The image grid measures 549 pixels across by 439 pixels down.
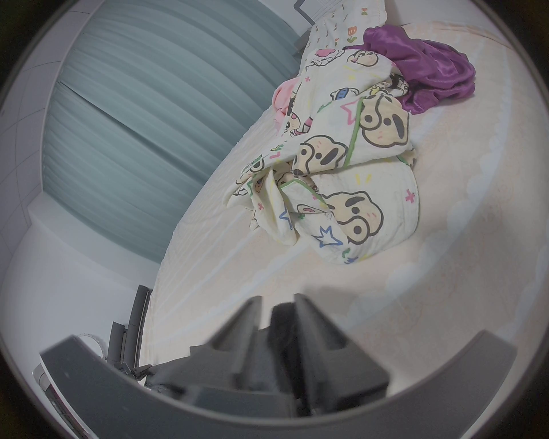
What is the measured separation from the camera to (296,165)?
0.363 feet

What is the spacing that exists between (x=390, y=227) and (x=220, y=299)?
8.75 inches

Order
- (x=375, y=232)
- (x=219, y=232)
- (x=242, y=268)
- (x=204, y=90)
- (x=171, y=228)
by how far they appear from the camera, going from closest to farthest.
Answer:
(x=375, y=232)
(x=242, y=268)
(x=219, y=232)
(x=204, y=90)
(x=171, y=228)

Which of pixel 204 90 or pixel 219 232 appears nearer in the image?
pixel 219 232

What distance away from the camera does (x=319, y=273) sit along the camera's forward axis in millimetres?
115

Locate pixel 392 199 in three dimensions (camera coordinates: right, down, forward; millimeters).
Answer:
(73, -12, 76)

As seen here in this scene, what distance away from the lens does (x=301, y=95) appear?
16.6 cm

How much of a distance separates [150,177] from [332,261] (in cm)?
176.9

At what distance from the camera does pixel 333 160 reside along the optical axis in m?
0.095

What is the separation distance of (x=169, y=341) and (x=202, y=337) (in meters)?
0.228

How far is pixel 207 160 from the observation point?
1.284m

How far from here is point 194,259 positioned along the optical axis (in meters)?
0.372

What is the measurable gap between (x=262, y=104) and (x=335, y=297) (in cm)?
145.7

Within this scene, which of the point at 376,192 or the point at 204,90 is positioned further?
the point at 204,90

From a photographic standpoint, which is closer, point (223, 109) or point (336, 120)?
point (336, 120)

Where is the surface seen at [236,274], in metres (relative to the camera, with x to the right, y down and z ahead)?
(-0.053, 0.077, 0.198)

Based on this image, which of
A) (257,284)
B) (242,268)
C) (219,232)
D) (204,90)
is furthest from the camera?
(204,90)

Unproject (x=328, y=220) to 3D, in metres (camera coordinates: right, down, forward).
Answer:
(0.047, 0.001, 0.123)

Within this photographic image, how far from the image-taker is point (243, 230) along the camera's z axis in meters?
0.242

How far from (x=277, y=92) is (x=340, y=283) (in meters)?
0.332

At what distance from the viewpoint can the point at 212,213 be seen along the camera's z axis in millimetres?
452

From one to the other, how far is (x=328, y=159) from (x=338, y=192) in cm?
2.5

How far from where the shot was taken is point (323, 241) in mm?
122
